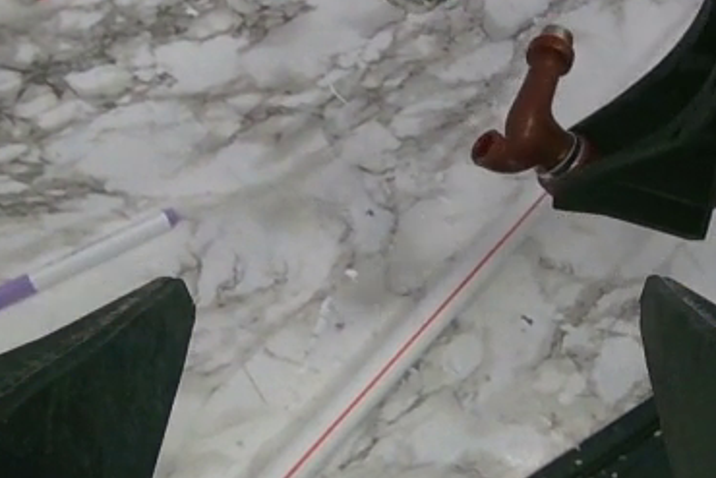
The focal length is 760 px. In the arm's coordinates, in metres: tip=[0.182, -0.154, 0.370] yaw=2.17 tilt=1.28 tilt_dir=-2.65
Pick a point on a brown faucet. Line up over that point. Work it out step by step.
Brown faucet: at (531, 140)
Going straight down, the gripper lands at: (245, 439)
Gap right in the image: about 0.114 m
Gap up in the image: about 0.137 m
Image right, in the arm's axes = (cos(yaw), sin(yaw)) = (cos(2.17), sin(2.17)) = (-0.564, 0.826)
Image up, in the arm's axes = (-sin(yaw), cos(yaw)) = (-0.826, -0.564)
Move = gap right * image right + gap up * image up = 0.114 * (-0.564, 0.826) + 0.137 * (-0.826, -0.564) = (-0.177, 0.017) m
Target = tip + move = (0.182, -0.154) + (-0.177, 0.017) = (0.005, -0.137) m
Distance to move = sqrt((-0.177)^2 + 0.017^2) = 0.178 m
Lined up before the move (within 0.02 m)? 0.178 >= 0.02, so no
